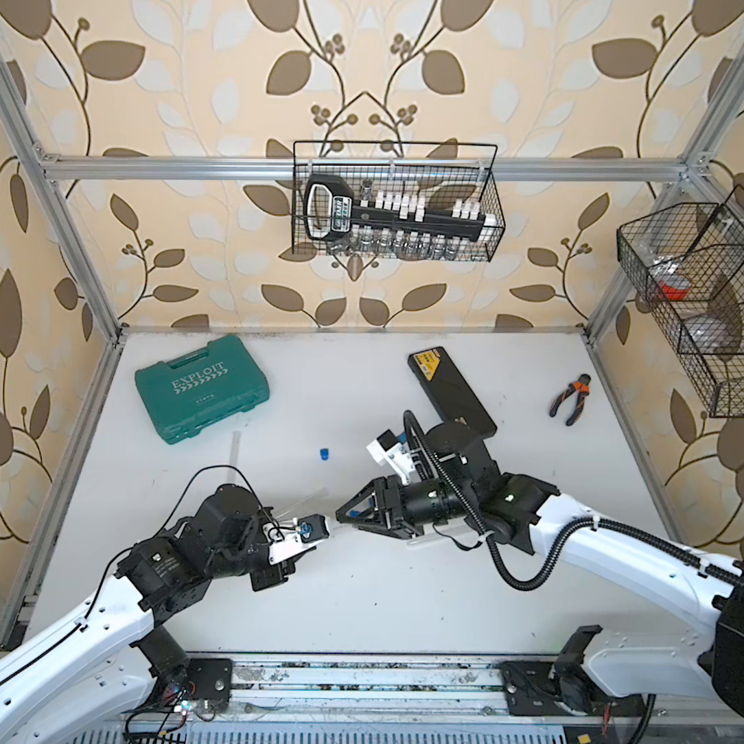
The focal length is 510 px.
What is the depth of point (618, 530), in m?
0.514
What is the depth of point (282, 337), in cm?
122.6
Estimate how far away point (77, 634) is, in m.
0.489
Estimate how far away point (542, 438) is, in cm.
104.1
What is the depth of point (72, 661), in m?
0.470
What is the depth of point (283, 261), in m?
1.113
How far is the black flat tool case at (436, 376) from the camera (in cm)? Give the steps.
Real size: about 14.6 cm
Endpoints: (418, 349), (453, 402)
Apparent size = sqrt((453 - 418)^2 + (402 - 349)^2) = 64 px
Distance = focal length * real size / apparent size = 510 * 14.6 / 64 = 116.3 cm
